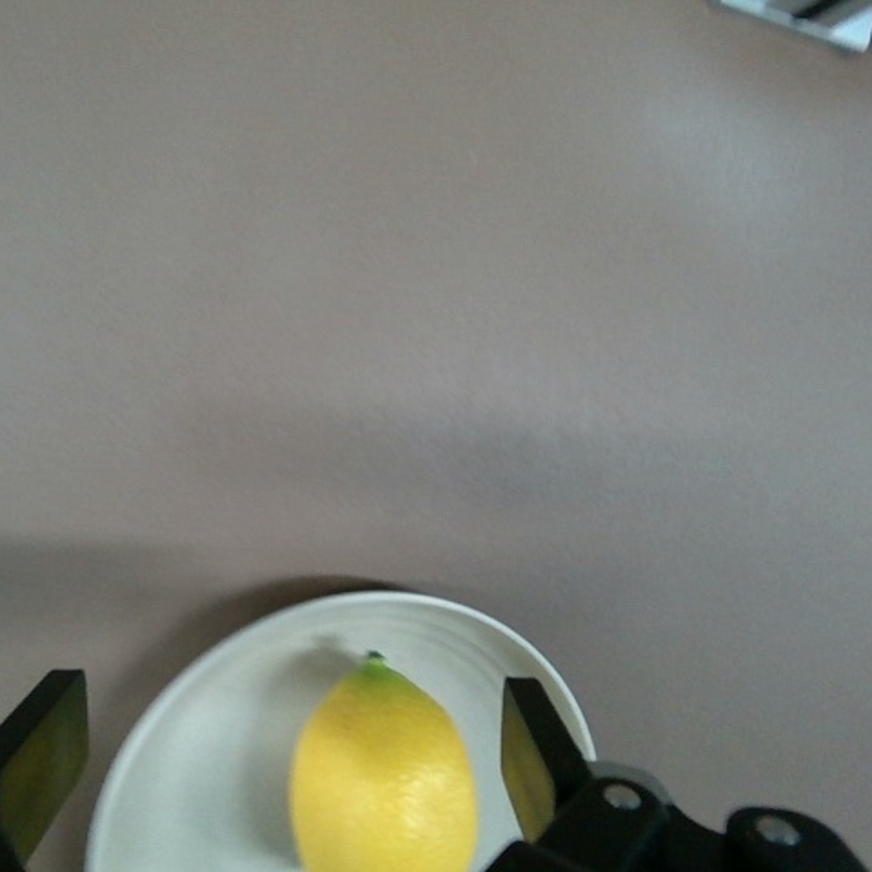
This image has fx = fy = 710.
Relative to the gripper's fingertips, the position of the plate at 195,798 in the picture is lower.
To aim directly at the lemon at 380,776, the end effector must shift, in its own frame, down.
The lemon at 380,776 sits 8.1 centimeters from the gripper's fingertips.
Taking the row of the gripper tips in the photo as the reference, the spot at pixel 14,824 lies below it.
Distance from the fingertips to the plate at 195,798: 12.9 centimeters.
